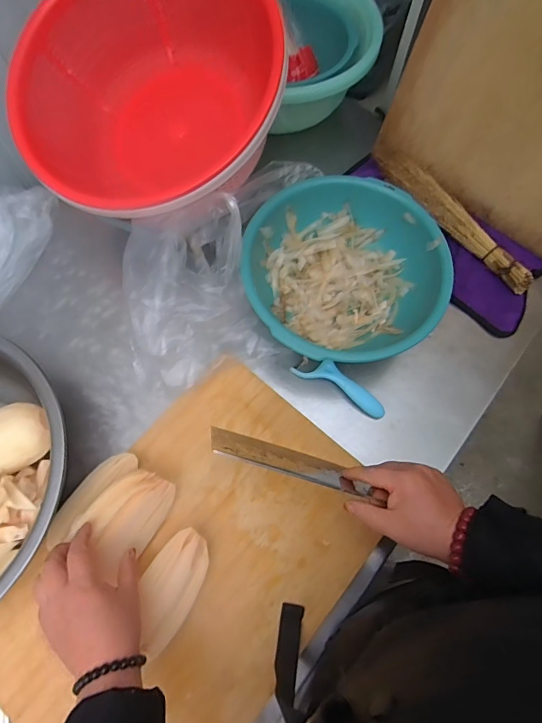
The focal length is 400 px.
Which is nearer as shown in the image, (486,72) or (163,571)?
(163,571)

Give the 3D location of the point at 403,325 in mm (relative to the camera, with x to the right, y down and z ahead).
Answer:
(189, -52, 574)

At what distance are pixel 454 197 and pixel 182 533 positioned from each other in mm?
684

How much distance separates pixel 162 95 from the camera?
619 mm

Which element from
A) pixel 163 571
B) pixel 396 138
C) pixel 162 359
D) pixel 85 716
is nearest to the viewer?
pixel 85 716

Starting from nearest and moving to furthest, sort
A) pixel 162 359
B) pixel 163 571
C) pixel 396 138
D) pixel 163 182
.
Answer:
pixel 163 571, pixel 162 359, pixel 163 182, pixel 396 138

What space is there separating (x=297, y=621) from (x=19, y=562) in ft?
1.03

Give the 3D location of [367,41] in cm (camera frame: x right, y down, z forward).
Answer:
(16.4, -54.2, 68.0)

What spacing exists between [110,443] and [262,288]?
311 mm

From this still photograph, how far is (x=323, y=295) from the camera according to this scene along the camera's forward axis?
0.62 metres

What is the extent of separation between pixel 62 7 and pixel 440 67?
1.744ft

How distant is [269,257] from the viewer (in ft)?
2.02

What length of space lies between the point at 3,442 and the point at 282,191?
0.50 metres

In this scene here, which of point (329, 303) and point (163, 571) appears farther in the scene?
point (329, 303)

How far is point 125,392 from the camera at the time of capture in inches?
23.17

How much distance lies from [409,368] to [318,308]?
167mm

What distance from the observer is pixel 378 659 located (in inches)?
11.83

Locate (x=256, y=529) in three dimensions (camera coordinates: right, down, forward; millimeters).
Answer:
(-18, 213, 511)

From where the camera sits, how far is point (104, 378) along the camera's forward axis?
593mm

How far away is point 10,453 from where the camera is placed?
19.81 inches

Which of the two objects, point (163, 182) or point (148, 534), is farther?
point (163, 182)

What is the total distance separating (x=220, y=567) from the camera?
1.616 feet

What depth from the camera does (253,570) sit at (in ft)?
1.62
